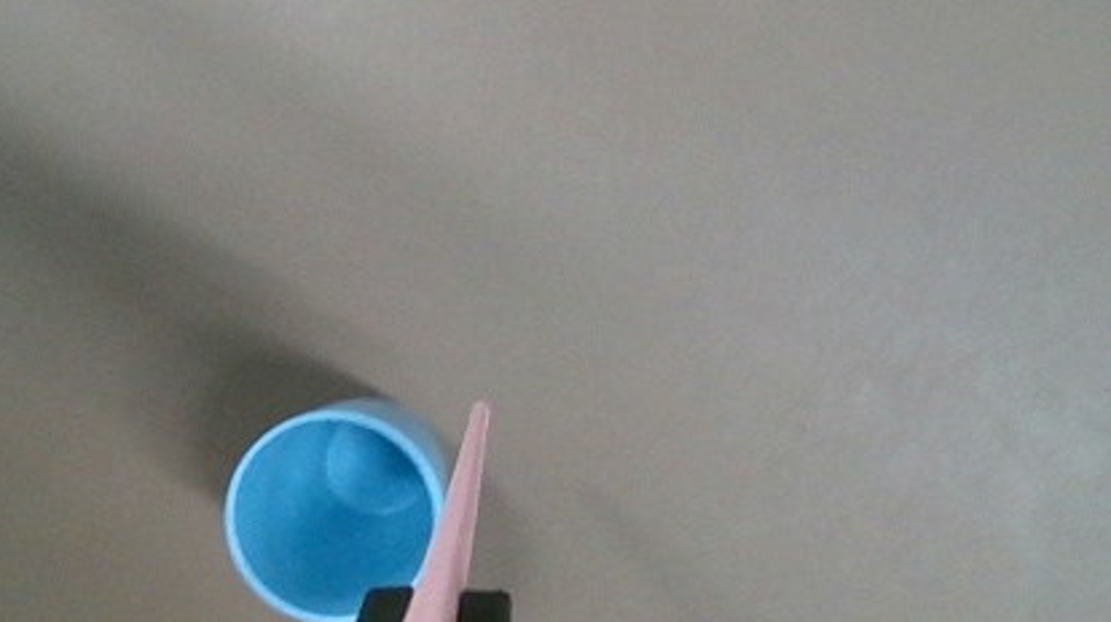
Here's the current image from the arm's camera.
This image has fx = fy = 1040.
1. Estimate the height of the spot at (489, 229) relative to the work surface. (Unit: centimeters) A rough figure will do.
0 centimetres
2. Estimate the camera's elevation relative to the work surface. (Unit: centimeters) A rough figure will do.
47 centimetres
